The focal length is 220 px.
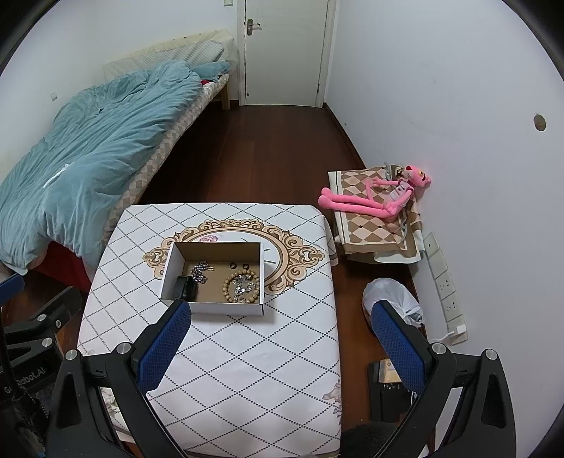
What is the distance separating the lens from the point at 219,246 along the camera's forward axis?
401 mm

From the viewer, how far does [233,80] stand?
71.24 inches

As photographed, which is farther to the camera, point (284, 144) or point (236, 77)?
point (236, 77)

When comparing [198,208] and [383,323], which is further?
[198,208]

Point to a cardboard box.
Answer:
[212, 308]

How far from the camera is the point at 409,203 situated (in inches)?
31.74

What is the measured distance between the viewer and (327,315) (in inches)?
15.37

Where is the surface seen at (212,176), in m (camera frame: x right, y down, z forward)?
(-0.434, -0.403, 1.308)

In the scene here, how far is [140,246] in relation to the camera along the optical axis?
456mm

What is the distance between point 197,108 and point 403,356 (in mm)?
1402

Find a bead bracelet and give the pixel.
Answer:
(240, 285)

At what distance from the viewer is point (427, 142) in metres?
0.670

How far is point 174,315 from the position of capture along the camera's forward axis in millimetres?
91

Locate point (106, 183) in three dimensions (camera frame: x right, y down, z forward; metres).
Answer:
(-0.498, -0.162, 0.458)

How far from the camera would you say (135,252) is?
44.5 centimetres

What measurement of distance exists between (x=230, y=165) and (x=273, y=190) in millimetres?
393

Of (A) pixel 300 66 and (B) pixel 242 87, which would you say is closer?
(A) pixel 300 66

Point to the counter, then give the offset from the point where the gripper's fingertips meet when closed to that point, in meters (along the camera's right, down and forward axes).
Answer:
(247, 370), offset (-0.058, 0.189, 0.195)

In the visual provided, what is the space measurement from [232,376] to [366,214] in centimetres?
77.7

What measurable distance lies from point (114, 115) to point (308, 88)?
1.921 metres
